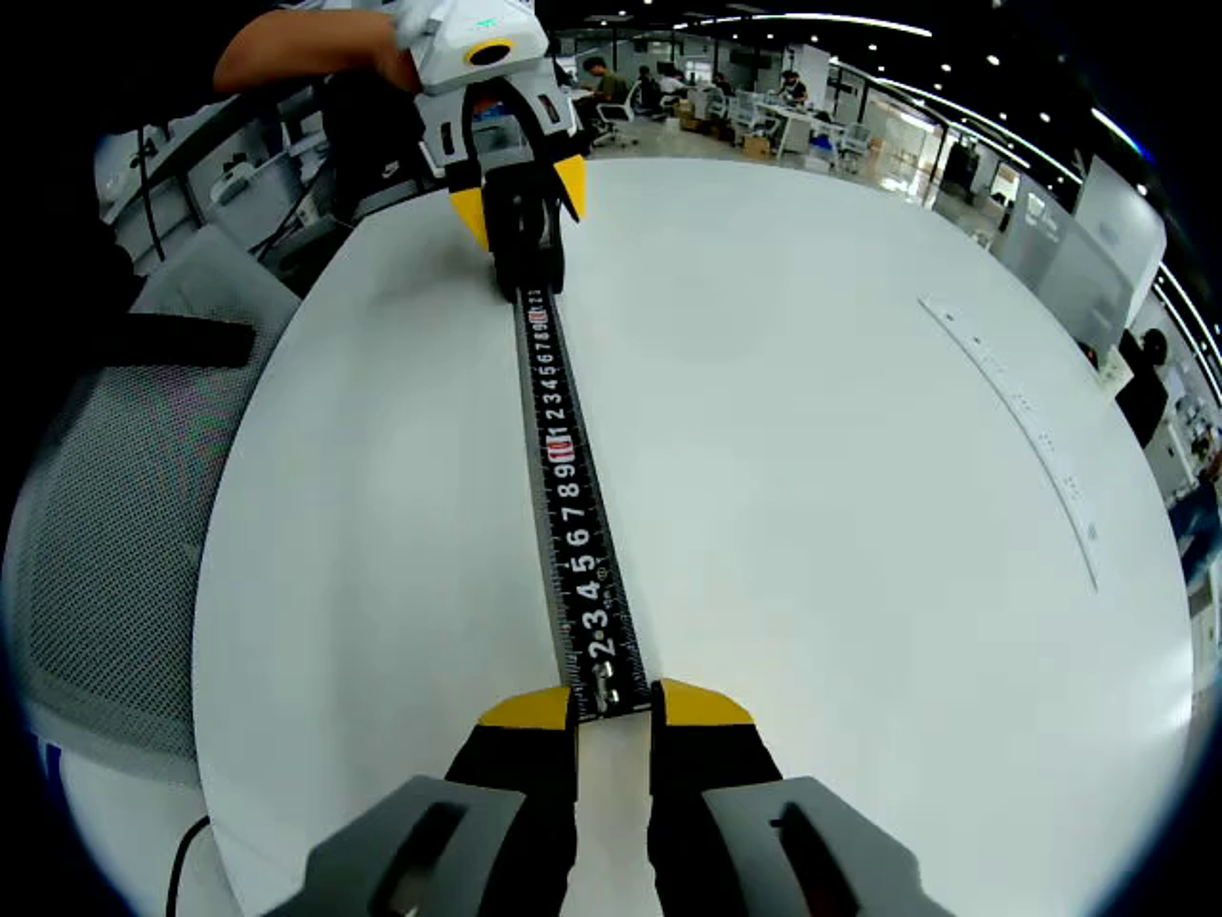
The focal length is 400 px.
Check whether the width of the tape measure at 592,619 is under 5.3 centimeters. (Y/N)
Y

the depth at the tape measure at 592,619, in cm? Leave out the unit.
12.4

